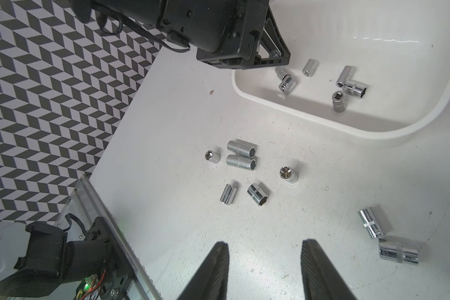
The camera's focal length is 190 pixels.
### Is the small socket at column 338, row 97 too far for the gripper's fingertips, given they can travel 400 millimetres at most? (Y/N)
N

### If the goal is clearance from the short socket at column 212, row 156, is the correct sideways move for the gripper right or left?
Right

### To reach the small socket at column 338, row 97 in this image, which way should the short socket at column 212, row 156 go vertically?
Up

